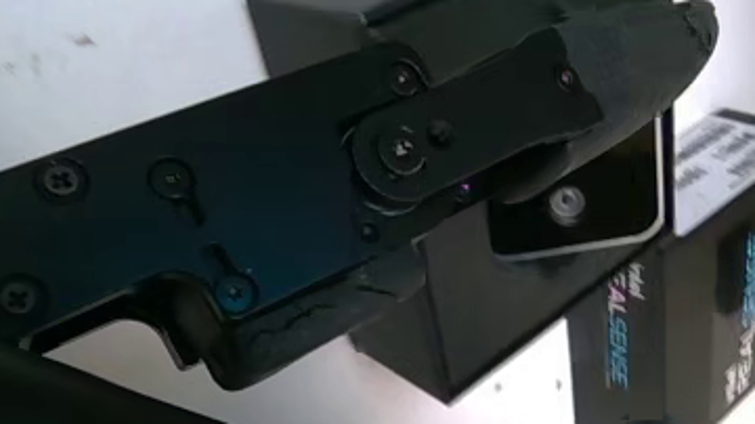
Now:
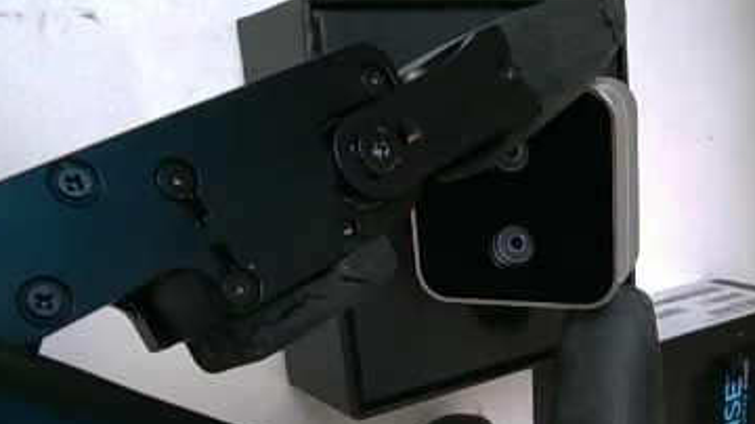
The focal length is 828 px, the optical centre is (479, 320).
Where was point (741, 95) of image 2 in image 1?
out of view
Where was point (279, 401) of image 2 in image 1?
[348, 363]
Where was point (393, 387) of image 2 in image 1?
[478, 363]
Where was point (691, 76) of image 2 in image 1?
out of view
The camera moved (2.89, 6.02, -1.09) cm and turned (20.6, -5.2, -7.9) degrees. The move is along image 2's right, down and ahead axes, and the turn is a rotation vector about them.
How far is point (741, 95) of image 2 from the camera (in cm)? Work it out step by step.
Match in image 1: out of view, so can't triangulate
Depth: about 28.6 cm
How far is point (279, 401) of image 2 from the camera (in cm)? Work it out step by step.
Match in image 1: (348, 363)
Lens distortion: small
Corrected for the turn = (348, 363) rotated by (-20.6, 5.2, 7.9) degrees = (390, 663)
Disparity in y = 663 - 401 = 262 px
Pixels from centre = 663 - 320 = 343 px
Depth = (focal length * move down - pixels from centre * move ahead) / disparity = (828 * 6.02 - 343 * (-1.09)) / 262 = (4984.56 - (-373.87)) / 262 = 5358.43 / 262 = 20.5 cm
